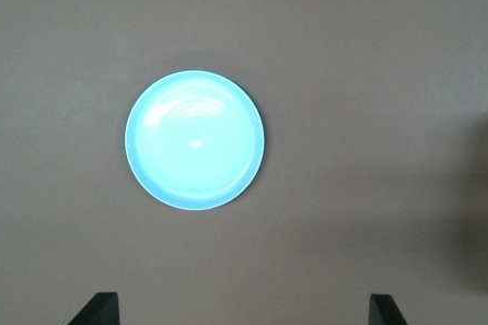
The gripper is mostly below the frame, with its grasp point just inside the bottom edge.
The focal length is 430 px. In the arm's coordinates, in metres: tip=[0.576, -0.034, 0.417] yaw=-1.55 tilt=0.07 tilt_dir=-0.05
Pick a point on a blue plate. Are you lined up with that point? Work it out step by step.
Blue plate: at (195, 131)
Where the gripper would land: (262, 196)
Gap right in the image ≈ -0.088 m
Gap up in the image ≈ 0.091 m
Image right, in the arm's axes = (cos(yaw), sin(yaw)) = (cos(-1.55), sin(-1.55)) = (0.021, -1.000)
Image up, in the arm's axes = (-sin(yaw), cos(yaw)) = (1.000, 0.021)
Move = gap right × image right + gap up × image up = -0.088 × (0.021, -1.000) + 0.091 × (1.000, 0.021) = (0.089, 0.090) m
Target = tip + move = (0.576, -0.034) + (0.089, 0.090) = (0.665, 0.056) m
Distance to move = √(0.089² + 0.090²) = 0.127 m
Lined up (within 0.02 m)? 0.127 ≥ 0.02, so no
